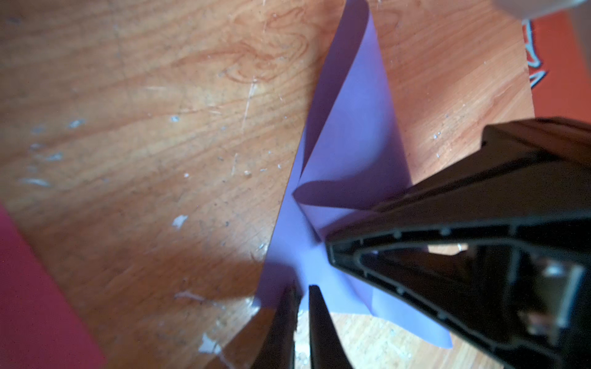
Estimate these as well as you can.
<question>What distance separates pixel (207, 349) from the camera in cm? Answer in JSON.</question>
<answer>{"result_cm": 7.8}</answer>
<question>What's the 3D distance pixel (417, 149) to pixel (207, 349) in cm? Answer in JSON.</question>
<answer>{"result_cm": 16.5}</answer>
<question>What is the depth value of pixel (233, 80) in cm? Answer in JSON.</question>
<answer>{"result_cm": 8.4}</answer>
